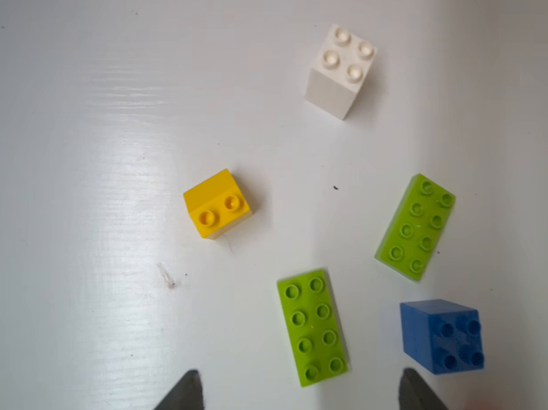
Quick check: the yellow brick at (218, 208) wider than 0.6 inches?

Yep.

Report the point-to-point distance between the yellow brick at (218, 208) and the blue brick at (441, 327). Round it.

6 inches.

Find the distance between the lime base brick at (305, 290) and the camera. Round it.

8 inches.

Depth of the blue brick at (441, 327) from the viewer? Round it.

7 inches.

